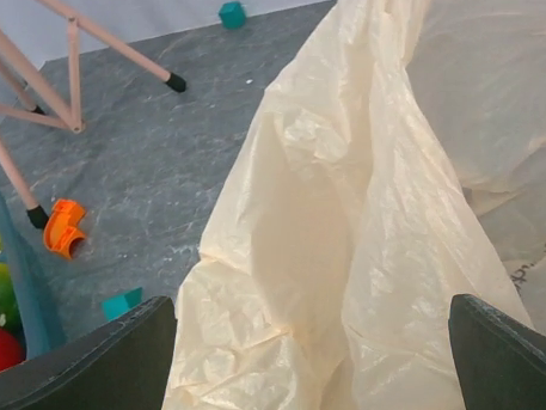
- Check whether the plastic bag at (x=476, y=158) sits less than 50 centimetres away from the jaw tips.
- yes
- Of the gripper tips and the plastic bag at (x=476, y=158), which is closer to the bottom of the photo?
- the gripper tips
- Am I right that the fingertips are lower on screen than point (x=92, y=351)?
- no
